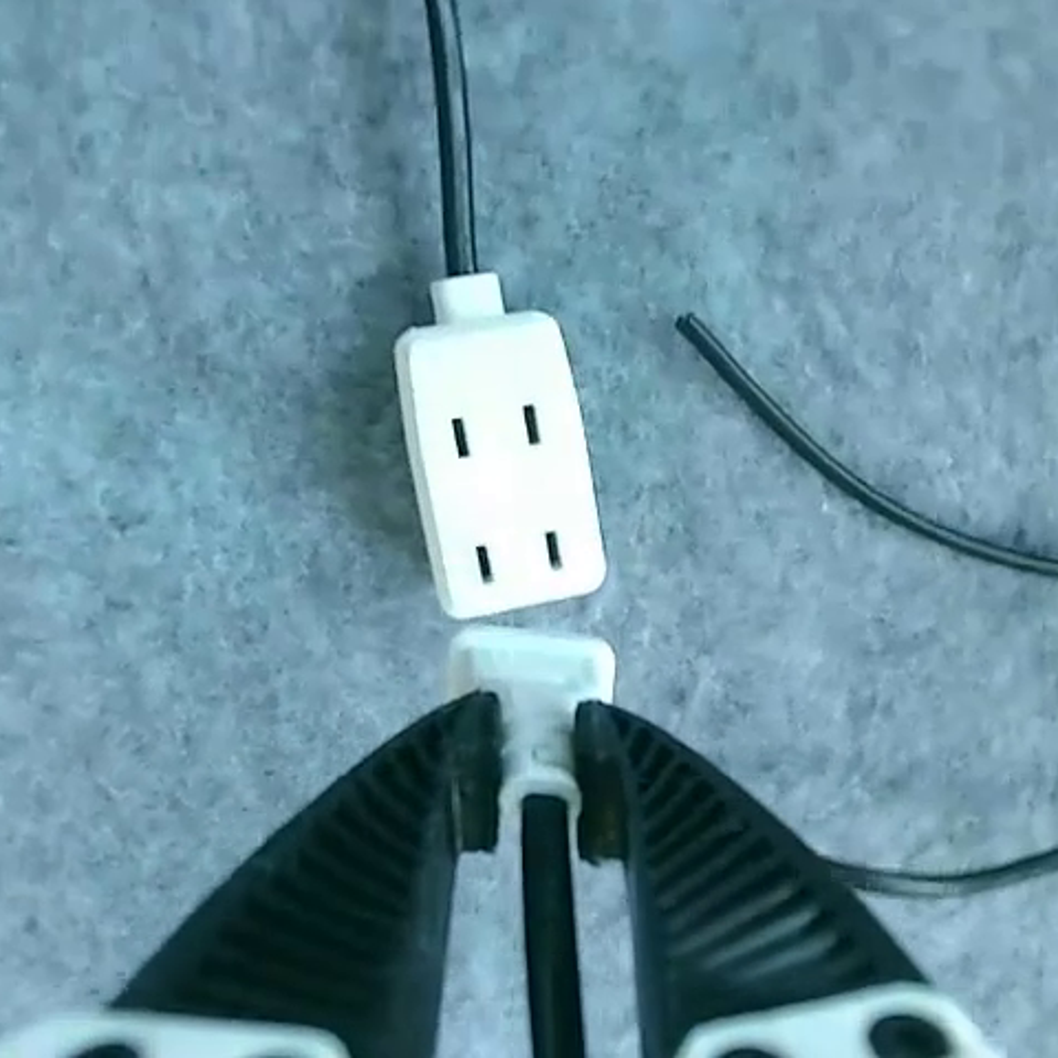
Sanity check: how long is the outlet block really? 5.5 cm.
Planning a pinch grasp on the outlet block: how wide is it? 2.9 cm.
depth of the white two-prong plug 13.2 cm.
